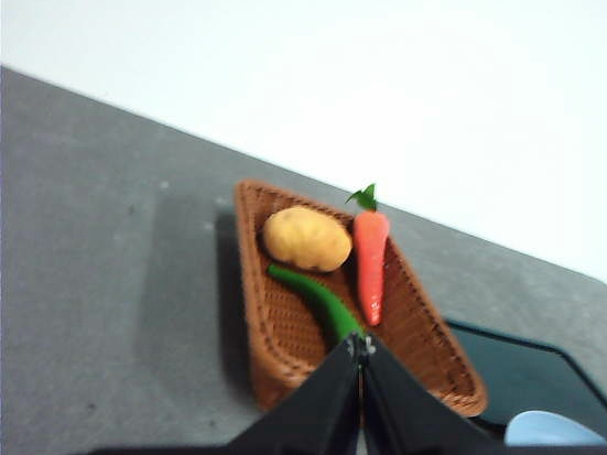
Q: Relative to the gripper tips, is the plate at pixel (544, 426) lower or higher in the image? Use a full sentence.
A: In the image, the plate at pixel (544, 426) appears lower than the gripper tips.
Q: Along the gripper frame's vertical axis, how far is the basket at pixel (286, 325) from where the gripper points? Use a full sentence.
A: In the gripper frame, the vertical correction needed to align with the basket at pixel (286, 325) is 14.3 cm down.
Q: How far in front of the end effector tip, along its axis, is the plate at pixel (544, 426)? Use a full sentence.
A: The fingertips would draw even with the plate at pixel (544, 426) after a forward move of 28.1 cm.
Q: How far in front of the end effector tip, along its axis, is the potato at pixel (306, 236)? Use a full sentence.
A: The fingertips would draw even with the potato at pixel (306, 236) after a forward move of 35.4 cm.
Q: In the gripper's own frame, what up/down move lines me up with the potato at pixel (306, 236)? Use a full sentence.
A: The TCP, moving up or down in the gripper frame to center on the potato at pixel (306, 236), needs to go 9.0 cm down.
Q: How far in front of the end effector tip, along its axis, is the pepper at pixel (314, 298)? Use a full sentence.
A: The fingertips would draw even with the pepper at pixel (314, 298) after a forward move of 30.0 cm.
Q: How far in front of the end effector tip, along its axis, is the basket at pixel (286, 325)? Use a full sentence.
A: The fingertips would draw even with the basket at pixel (286, 325) after a forward move of 26.9 cm.
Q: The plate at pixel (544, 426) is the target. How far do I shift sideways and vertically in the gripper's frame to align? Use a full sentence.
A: Aligning the claw with the plate at pixel (544, 426) in the gripper's own frame takes 17.8 cm right and 26.1 cm down.
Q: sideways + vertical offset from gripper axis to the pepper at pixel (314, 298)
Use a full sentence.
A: To line the gripper up with the pepper at pixel (314, 298) in its own frame, it should move 4.3 cm left and 13.2 cm down.
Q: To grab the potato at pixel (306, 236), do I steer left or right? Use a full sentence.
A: The lateral correction needed for the potato at pixel (306, 236) is to the left.
